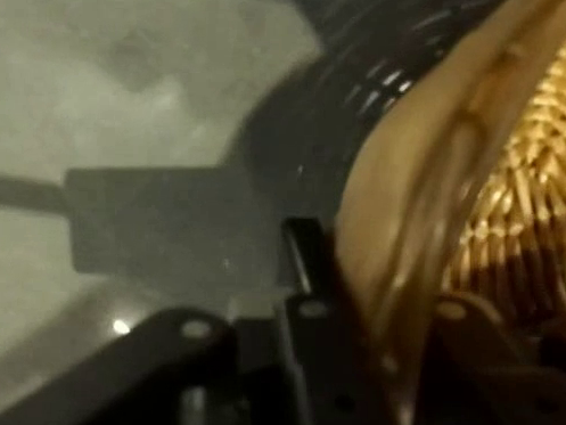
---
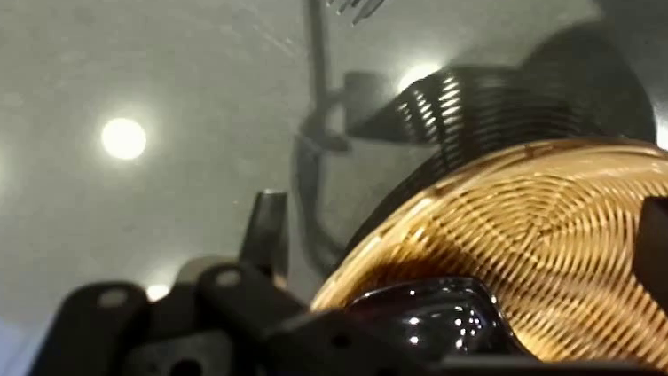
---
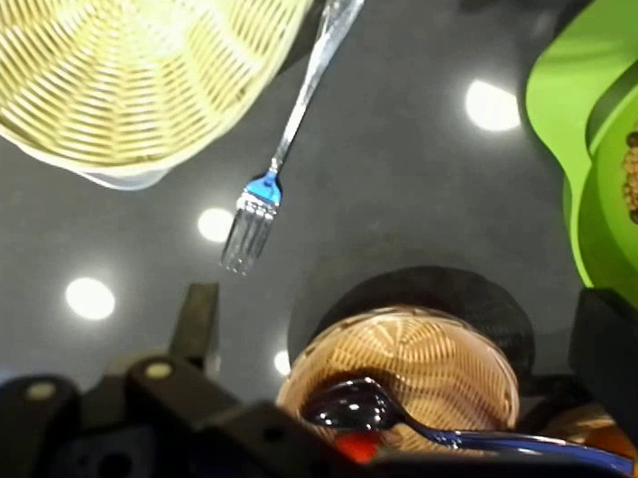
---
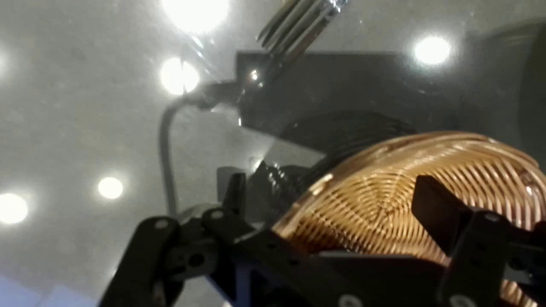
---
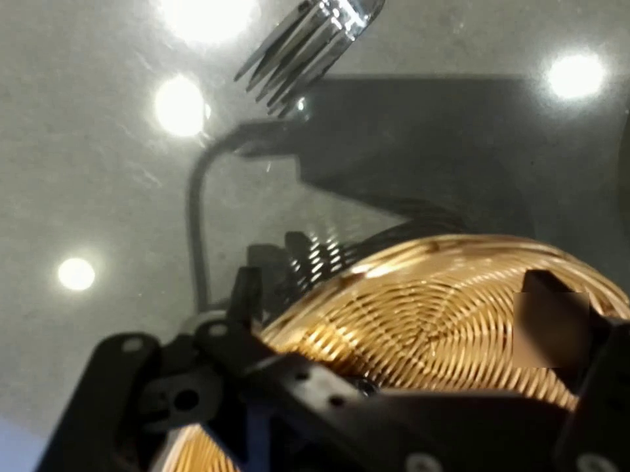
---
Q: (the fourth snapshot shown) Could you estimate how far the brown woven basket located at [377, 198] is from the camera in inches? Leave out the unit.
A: 8.3
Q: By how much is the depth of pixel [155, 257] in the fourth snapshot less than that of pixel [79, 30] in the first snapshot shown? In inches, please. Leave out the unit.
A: 2.9
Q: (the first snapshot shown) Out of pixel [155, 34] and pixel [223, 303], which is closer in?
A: pixel [155, 34]
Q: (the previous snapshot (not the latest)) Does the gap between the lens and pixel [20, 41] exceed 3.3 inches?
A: Yes.
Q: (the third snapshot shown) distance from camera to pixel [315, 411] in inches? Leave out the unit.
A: 19.1
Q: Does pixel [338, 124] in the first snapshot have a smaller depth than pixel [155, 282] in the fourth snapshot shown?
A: No.
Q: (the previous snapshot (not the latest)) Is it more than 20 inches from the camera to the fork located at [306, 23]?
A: No.
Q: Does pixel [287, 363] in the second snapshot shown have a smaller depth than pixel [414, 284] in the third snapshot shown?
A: Yes.
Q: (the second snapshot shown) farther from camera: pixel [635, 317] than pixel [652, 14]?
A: Yes.
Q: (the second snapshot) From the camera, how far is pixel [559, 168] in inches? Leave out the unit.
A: 10.1
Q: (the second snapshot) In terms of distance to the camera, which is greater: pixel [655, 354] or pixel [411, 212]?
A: pixel [655, 354]
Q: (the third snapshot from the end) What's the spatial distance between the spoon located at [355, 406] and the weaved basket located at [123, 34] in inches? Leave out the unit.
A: 12.0
